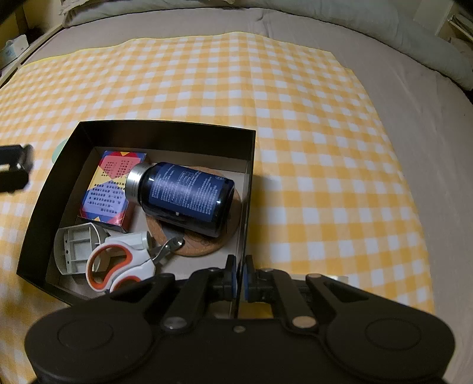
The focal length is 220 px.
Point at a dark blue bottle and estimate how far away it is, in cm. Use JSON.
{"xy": [183, 196], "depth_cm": 16.5}
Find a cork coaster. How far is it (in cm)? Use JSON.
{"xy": [201, 245], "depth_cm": 20.0}
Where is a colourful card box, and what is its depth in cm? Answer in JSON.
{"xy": [111, 190], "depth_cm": 20.2}
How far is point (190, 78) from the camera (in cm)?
32.3
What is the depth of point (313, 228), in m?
0.228
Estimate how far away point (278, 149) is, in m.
0.270
